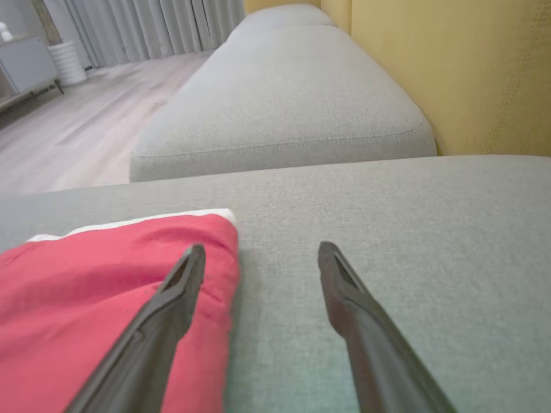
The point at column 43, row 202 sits 32.5 centimetres from the camera.
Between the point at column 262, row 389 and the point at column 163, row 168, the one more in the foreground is the point at column 262, row 389.
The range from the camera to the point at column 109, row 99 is 211.6 centimetres.
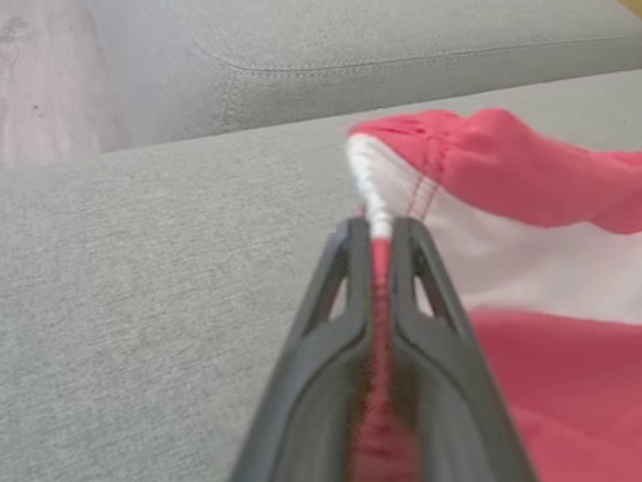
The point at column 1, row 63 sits 121.5 centimetres from the camera.
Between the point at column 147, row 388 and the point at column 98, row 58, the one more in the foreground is the point at column 147, row 388.
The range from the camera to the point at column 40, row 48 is 127.7 centimetres.
